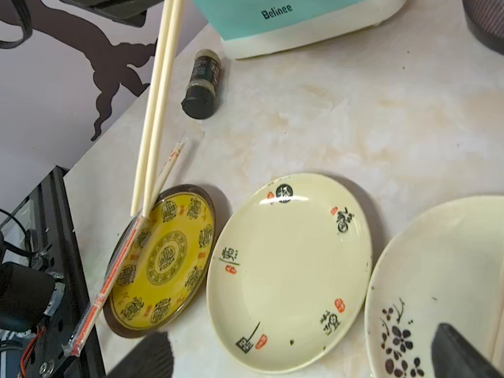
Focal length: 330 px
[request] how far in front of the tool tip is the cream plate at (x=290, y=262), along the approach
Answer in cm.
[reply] ~15.4 centimetres.
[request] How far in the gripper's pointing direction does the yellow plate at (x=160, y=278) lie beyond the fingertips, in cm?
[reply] ~19.3 centimetres.
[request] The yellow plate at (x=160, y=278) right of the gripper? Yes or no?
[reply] No.
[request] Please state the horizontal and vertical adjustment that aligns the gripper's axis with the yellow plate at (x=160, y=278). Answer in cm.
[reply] 14.9 centimetres to the left, 16.9 centimetres down.
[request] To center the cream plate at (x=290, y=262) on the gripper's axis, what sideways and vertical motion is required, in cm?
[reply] 1.0 centimetres to the left, 11.1 centimetres down.
